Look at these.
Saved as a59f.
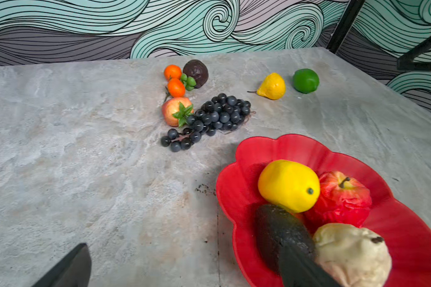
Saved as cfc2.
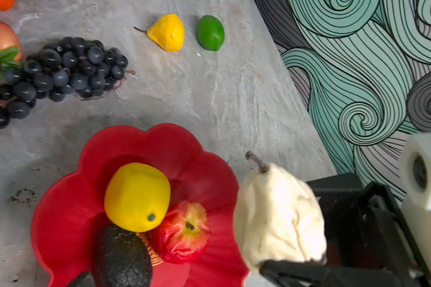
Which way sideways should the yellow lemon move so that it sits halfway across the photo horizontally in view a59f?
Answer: left
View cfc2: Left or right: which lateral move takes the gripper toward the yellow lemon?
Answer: left
